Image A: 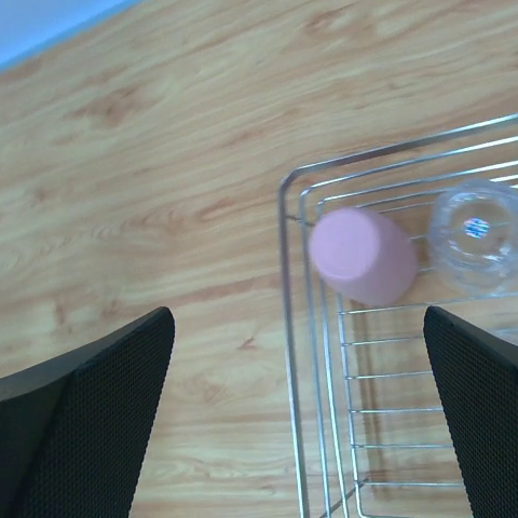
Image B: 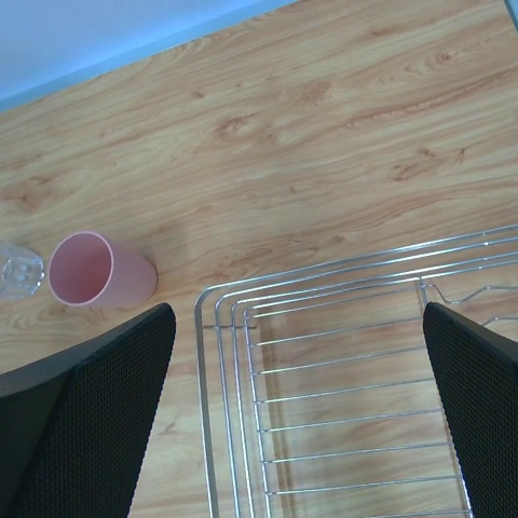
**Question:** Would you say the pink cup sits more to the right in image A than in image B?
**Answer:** yes

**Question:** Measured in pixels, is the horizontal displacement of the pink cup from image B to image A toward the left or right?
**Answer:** right

